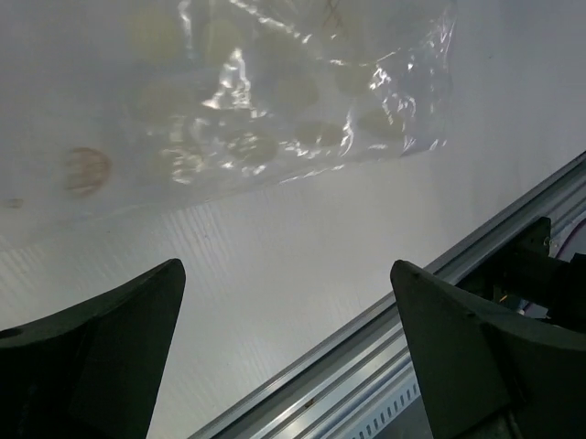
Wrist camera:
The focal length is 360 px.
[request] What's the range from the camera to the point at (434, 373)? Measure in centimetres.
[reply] around 10.8 cm
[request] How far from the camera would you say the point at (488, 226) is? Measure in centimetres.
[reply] around 44.8 cm
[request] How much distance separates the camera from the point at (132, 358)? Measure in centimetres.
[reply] around 10.1 cm
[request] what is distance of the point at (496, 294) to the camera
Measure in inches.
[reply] around 18.6 in
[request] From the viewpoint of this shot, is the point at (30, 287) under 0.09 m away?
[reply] no
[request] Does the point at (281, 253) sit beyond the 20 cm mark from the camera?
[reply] yes
